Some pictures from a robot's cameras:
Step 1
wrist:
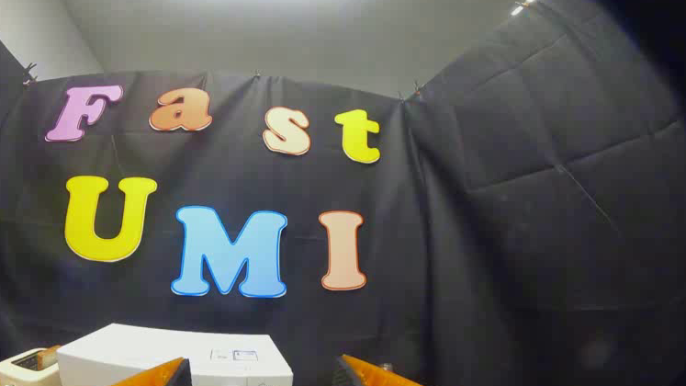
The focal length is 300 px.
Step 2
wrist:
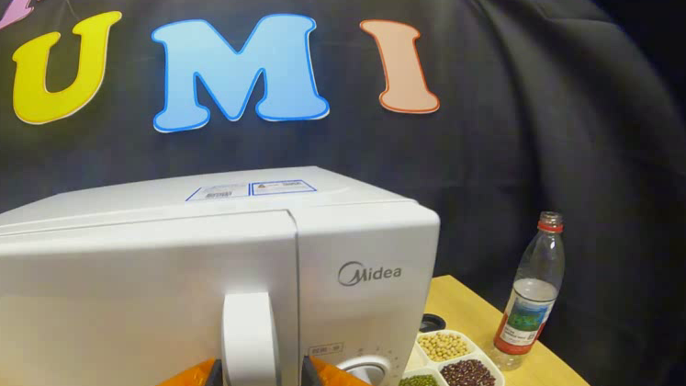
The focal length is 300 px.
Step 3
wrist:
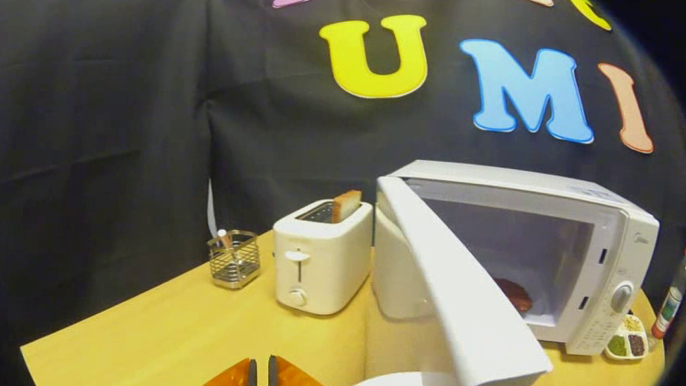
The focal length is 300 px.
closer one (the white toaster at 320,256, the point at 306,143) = the white toaster at 320,256
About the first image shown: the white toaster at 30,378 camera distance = 18.5 cm
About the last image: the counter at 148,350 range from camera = 30.8 cm
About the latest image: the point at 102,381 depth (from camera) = 21.8 cm
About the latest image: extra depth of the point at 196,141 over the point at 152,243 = 13.0 cm
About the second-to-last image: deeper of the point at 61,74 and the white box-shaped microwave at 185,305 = the point at 61,74
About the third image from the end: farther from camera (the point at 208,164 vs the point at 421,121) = the point at 421,121
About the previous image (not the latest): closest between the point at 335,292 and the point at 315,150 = the point at 335,292
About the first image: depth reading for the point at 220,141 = 98.4 cm
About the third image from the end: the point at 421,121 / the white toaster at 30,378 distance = 148.3 cm
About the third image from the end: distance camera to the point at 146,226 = 76.2 cm
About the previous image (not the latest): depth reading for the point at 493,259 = 71.8 cm
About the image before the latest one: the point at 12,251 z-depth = 7.5 cm
